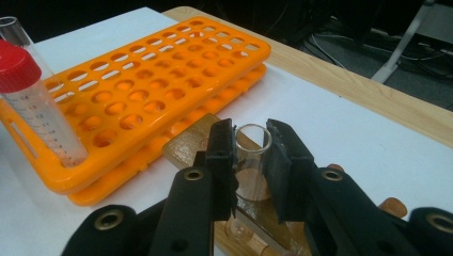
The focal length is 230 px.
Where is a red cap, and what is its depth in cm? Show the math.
Position in the image: (19, 68)
Edge pixels: (20, 47), (20, 90)
Size in pixels = 90 - 47 = 43 px
Physical size ~ 1.9 cm
Depth = focal length * physical size / size in pixels = 230 * 1.9 / 43 = 10.2 cm
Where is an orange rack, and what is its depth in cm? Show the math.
Position in the image: (133, 96)
Edge pixels: (29, 160), (270, 49)
Size in pixels = sqrt((270 - 29)**2 + (160 - 49)**2) = 265 px
Physical size ~ 23.6 cm
Depth = focal length * physical size / size in pixels = 230 * 23.6 / 265 = 20.5 cm
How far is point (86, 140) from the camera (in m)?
0.166
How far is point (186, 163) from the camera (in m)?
0.106
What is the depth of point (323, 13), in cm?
169.2
